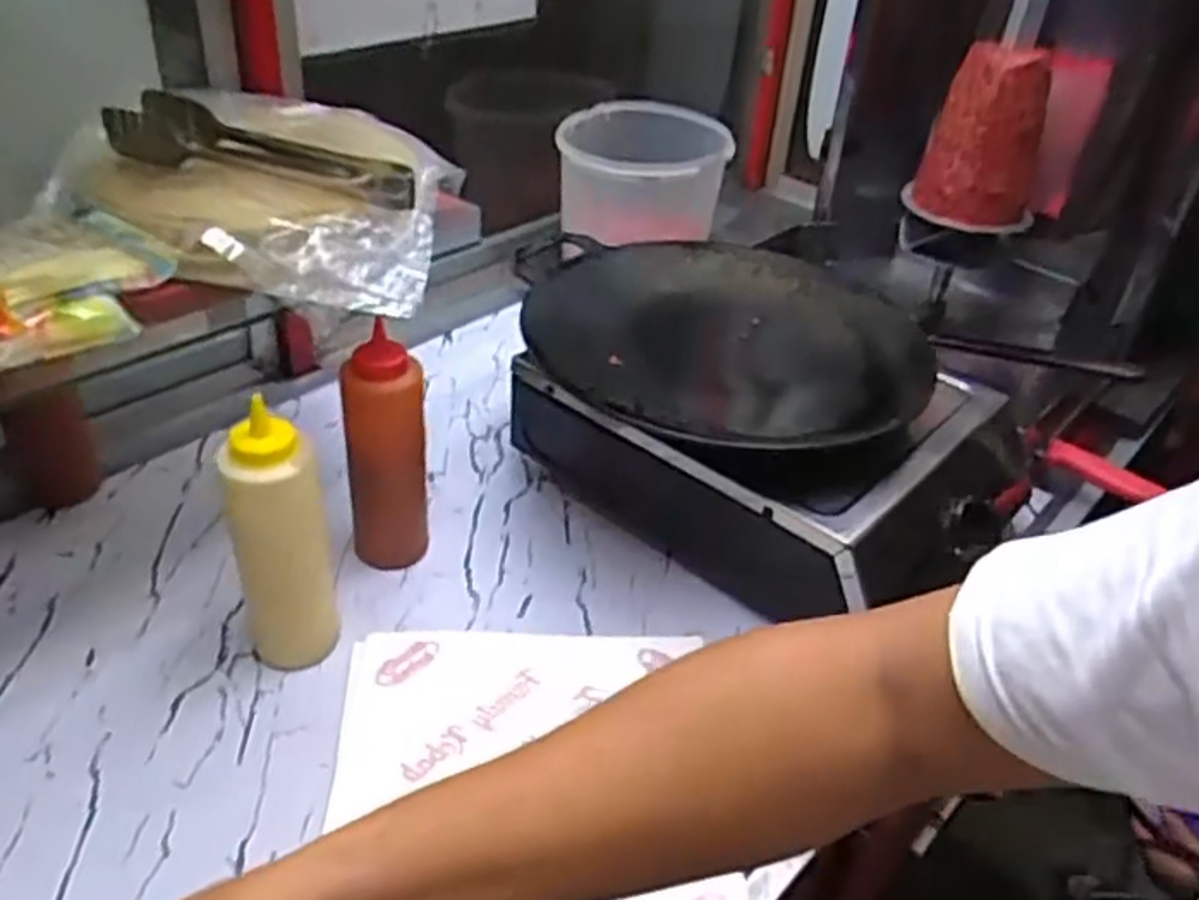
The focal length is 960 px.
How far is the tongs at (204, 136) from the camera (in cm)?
63.5
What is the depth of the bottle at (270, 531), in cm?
64.6
